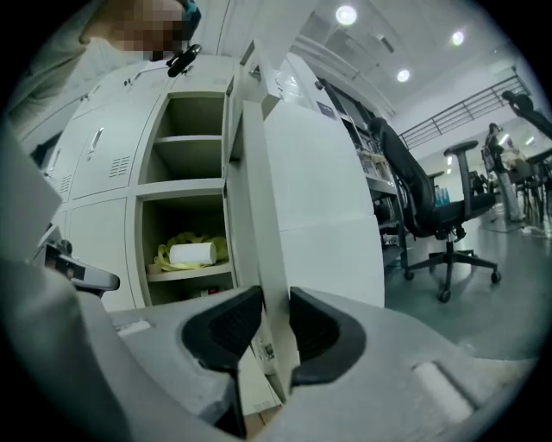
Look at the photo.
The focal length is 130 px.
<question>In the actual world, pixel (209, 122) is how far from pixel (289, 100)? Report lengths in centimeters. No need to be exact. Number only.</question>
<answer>41</answer>
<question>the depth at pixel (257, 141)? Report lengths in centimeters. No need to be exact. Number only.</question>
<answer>11</answer>
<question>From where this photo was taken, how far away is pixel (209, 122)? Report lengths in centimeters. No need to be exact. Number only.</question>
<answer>53</answer>
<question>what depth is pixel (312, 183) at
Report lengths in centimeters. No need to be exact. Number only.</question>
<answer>38</answer>
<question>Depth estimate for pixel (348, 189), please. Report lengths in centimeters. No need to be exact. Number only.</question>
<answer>44</answer>
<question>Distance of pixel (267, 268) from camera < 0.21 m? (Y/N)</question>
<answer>Y</answer>
